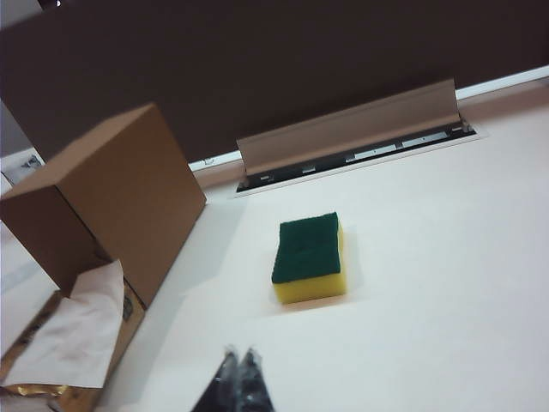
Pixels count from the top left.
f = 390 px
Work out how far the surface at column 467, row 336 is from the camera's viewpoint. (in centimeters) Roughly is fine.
about 30 centimeters
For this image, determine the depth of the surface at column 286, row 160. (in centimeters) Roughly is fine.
about 70 centimeters
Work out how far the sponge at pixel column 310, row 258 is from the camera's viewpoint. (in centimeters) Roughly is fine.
about 40 centimeters
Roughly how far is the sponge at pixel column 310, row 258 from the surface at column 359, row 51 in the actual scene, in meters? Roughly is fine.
about 0.40 meters
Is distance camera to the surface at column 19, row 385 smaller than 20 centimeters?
no
